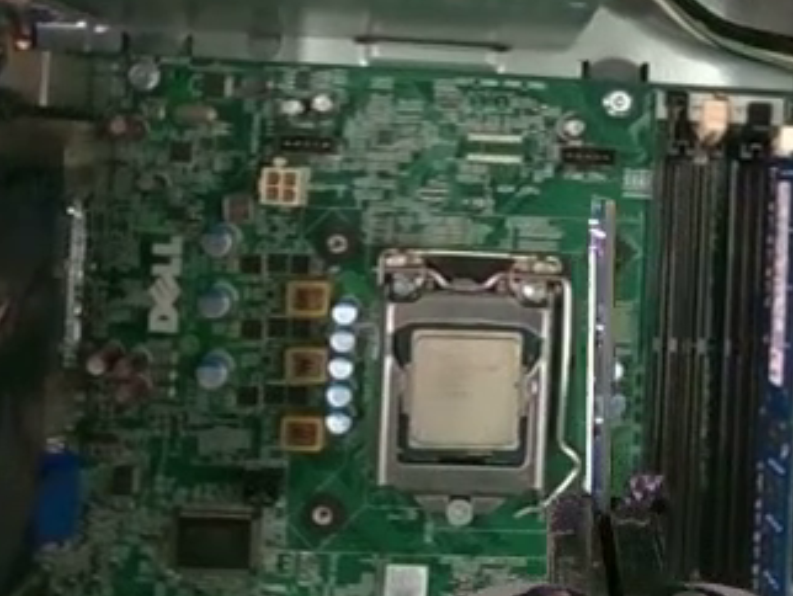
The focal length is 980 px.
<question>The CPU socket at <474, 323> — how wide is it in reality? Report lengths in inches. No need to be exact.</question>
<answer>Something like 2 in.</answer>
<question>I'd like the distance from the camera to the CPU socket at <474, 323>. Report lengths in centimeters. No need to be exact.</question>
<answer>Approximately 27 cm.</answer>
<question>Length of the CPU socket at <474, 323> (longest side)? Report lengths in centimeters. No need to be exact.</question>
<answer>I'd say 7 cm.</answer>
